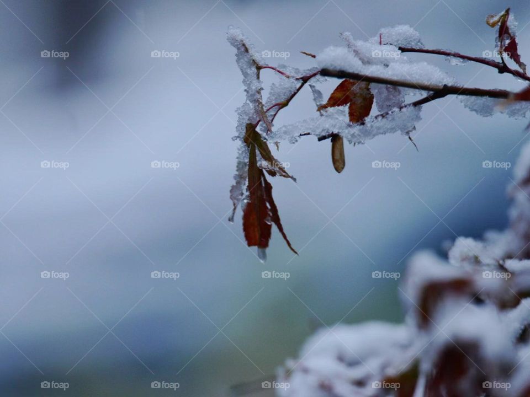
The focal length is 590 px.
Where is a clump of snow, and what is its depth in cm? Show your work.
Position in the image: (349, 128)
Endpoints: (271, 134), (420, 118)
Apparent size = √((420 - 271)² + (134 - 118)²) = 150 px
Real size ≈ 6.9 cm
Distance = focal length · real size / apparent size = 590 · 6.9 / 150 = 27.1 cm
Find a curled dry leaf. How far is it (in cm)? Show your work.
Position in the image: (261, 194)
Endpoints: (252, 124), (264, 259)
Apparent size = √((264 - 252)² + (259 - 124)²) = 136 px
Real size ≈ 6.6 cm
Distance = focal length · real size / apparent size = 590 · 6.6 / 136 = 28.6 cm
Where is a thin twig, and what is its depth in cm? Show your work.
Position in the image: (418, 85)
Endpoints: (320, 72), (507, 97)
Apparent size = √((507 - 320)² + (97 - 72)²) = 189 px
Real size ≈ 7.9 cm
Distance = focal length · real size / apparent size = 590 · 7.9 / 189 = 24.7 cm
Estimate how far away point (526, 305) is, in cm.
30.7
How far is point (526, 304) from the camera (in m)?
0.306
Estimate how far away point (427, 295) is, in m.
0.306
